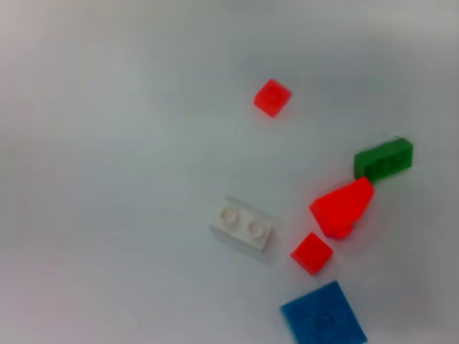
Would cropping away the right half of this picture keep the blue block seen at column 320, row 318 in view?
No
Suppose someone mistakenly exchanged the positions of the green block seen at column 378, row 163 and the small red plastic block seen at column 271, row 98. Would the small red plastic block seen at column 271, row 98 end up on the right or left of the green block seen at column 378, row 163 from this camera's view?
Right
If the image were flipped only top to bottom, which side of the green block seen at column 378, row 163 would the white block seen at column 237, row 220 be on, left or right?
Left
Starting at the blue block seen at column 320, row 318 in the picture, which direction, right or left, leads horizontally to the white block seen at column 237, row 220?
Left
